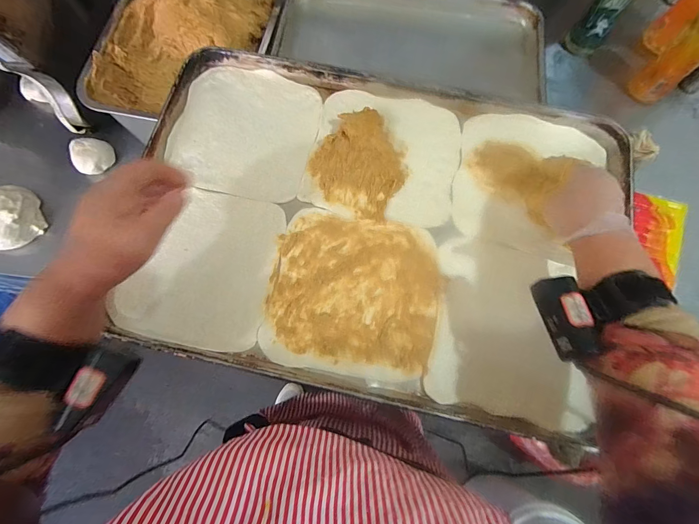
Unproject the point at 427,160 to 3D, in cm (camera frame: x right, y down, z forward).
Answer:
(10.4, -13.7, 45.6)

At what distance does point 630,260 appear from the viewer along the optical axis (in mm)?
295

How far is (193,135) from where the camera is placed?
0.457m

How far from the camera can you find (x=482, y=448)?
1229 millimetres

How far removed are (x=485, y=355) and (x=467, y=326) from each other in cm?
3.7

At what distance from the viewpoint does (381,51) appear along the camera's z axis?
559mm

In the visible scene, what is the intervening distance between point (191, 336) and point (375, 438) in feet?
0.778

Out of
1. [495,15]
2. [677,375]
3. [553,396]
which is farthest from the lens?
[495,15]

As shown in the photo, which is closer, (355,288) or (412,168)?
(355,288)

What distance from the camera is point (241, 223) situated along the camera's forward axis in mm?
427

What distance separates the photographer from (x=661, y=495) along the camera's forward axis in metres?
0.218

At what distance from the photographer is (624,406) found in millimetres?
253

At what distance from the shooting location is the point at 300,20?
0.539 meters

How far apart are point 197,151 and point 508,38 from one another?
50.8cm

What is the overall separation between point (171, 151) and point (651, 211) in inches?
30.60

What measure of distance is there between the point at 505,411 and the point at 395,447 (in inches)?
5.02

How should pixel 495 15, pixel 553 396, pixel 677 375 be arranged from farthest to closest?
pixel 495 15
pixel 553 396
pixel 677 375

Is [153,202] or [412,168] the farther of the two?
[412,168]

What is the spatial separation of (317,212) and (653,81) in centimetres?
71.7

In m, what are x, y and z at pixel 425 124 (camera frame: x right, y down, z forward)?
(0.105, -0.190, 0.471)

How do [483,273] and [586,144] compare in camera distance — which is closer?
[483,273]

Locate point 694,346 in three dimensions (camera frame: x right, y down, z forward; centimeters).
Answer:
(24.6, 6.0, 24.2)

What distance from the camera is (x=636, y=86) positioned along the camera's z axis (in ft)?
2.240
